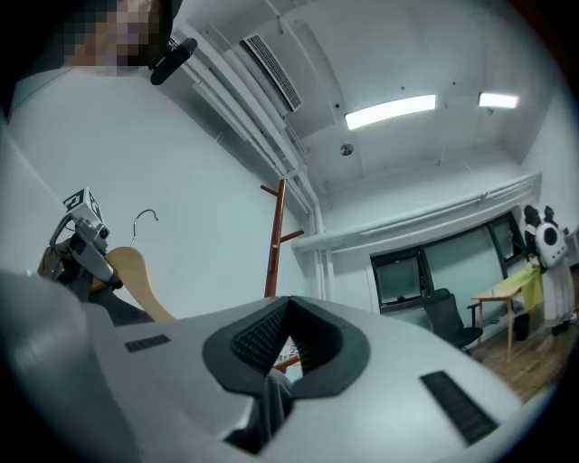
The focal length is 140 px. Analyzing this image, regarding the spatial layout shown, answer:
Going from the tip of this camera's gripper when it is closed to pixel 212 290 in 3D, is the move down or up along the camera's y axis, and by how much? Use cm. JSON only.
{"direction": "down", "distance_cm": 36.7}

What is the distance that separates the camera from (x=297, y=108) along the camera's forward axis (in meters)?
1.093

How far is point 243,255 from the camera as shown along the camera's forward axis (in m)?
1.204

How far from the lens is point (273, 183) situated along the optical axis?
6.829 ft

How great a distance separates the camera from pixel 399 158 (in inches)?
73.04

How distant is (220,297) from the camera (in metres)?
0.880

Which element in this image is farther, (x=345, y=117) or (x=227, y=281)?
(x=345, y=117)

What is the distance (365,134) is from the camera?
1.606m

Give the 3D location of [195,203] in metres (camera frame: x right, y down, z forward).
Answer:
(-0.711, -0.204, 0.896)

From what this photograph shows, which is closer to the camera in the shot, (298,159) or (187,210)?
(187,210)

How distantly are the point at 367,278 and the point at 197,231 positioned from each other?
2069mm

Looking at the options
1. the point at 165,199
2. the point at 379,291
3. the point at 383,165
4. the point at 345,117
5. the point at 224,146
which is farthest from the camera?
the point at 383,165

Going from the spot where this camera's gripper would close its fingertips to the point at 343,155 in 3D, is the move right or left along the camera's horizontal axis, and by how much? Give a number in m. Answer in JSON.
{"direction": "right", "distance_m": 0.694}

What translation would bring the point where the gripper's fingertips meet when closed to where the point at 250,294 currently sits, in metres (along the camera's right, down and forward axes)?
(-0.355, 0.514, 1.026)

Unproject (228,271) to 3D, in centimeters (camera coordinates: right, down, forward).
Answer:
(-49.5, 32.4, 101.0)

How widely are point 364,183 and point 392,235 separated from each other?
1.056 m

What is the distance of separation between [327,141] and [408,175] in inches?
59.83

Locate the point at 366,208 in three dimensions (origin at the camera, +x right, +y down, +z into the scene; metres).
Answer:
(1.233, -0.368, 2.029)

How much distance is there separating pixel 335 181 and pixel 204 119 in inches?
87.82

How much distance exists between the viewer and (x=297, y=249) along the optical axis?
2061mm

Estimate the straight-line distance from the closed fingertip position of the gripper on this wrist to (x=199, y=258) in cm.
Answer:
96.3

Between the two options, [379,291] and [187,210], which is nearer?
[187,210]

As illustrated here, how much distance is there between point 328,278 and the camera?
183.7 centimetres

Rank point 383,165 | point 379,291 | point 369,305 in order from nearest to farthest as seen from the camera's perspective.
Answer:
point 369,305, point 379,291, point 383,165

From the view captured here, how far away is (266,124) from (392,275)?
2660mm

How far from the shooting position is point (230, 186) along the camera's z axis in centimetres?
125.7

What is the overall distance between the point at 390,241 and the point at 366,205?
0.684 meters
